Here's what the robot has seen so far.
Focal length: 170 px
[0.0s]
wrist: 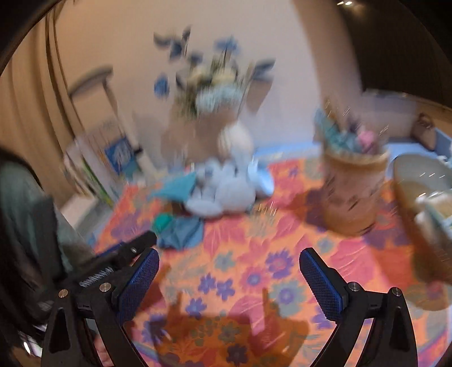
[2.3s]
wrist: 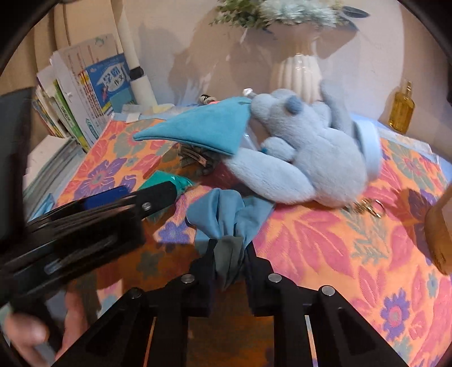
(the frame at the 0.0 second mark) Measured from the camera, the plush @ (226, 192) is 11.4 in away.
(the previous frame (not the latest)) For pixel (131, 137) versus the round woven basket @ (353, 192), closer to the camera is the round woven basket @ (353, 192).
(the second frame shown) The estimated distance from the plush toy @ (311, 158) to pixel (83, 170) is 14.6 in.
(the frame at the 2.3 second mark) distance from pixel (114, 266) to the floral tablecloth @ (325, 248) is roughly 7.3 in
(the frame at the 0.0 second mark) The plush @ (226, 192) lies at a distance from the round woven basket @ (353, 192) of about 7.7 in.
